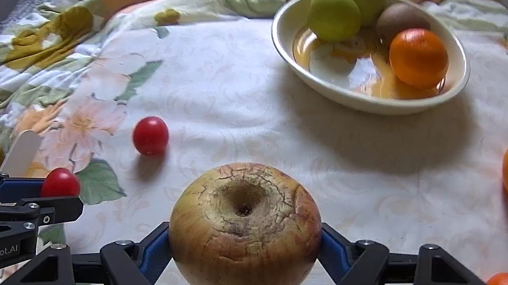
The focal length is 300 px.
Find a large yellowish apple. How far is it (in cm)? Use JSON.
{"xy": [246, 225], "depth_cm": 10.8}
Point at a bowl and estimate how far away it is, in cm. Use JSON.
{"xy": [326, 83], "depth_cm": 20.7}
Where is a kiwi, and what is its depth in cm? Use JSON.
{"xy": [397, 18], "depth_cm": 24.0}
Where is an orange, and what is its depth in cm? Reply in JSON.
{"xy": [417, 52], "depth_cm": 20.4}
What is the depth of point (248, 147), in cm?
22.7
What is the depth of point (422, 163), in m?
0.196
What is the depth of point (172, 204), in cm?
21.0
